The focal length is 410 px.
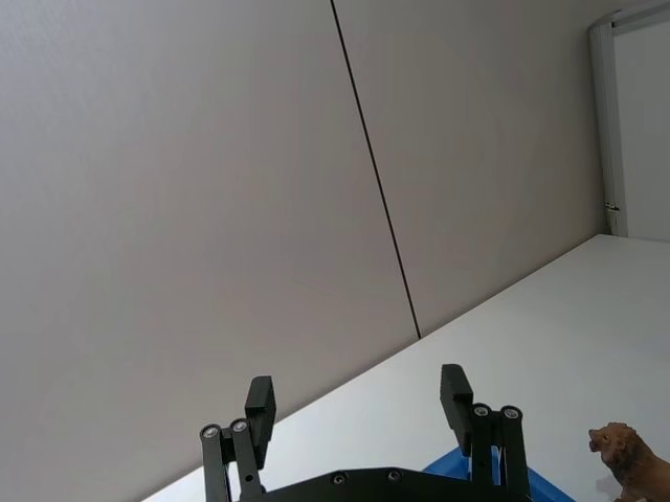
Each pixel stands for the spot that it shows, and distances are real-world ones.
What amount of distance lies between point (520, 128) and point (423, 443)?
1.550 ft

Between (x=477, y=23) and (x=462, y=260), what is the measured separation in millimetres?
331

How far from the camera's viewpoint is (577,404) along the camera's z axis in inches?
16.11

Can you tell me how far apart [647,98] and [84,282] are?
0.770 m

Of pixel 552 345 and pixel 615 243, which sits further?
pixel 615 243

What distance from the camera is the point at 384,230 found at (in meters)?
0.550

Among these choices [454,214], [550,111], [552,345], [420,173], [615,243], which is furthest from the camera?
[615,243]

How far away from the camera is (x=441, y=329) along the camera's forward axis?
1.945 feet

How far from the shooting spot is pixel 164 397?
1.488 ft

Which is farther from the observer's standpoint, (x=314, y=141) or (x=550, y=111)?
(x=550, y=111)

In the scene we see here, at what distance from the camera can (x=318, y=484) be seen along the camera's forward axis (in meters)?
0.120

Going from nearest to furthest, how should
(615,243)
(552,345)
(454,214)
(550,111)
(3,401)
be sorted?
(3,401) < (552,345) < (454,214) < (550,111) < (615,243)

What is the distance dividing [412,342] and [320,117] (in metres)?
0.337

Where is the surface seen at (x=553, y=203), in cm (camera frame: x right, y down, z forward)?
(35.8, -6.9, 67.9)

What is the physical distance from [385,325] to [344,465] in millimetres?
202

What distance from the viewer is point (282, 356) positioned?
51.0 centimetres

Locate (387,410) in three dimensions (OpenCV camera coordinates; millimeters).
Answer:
(58, 190, 472)

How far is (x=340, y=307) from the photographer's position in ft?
1.762

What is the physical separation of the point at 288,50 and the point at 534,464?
0.481 meters

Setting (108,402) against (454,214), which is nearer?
(108,402)

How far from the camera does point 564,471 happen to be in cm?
34.7

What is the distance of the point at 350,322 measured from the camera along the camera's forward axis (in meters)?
0.546

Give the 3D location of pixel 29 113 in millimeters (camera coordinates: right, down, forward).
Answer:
(-275, -118, 366)
